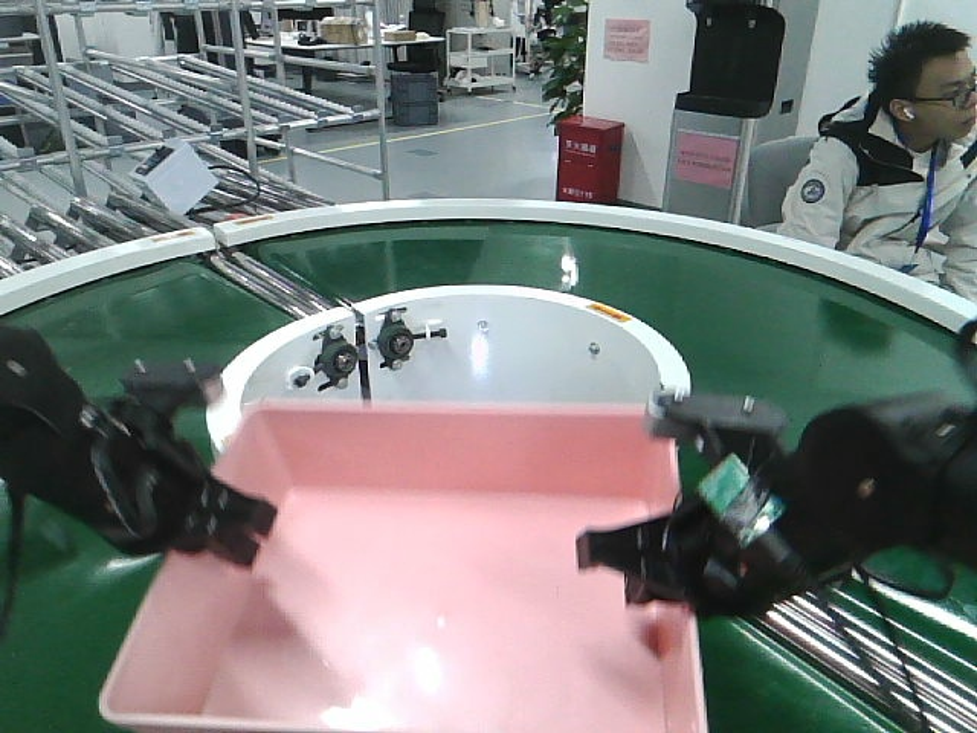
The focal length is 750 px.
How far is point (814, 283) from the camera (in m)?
1.454
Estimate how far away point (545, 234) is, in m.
1.702
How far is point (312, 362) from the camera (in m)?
1.142
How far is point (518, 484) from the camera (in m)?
0.593
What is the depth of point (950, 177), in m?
1.791
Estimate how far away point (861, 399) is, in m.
1.034
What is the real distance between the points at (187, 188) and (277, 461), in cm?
157.9
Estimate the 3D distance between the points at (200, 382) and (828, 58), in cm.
325.3
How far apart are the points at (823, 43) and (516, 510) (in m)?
3.443
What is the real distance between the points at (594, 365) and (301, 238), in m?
0.784
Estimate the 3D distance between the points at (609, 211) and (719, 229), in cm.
24.9
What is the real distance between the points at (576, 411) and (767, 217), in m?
1.304
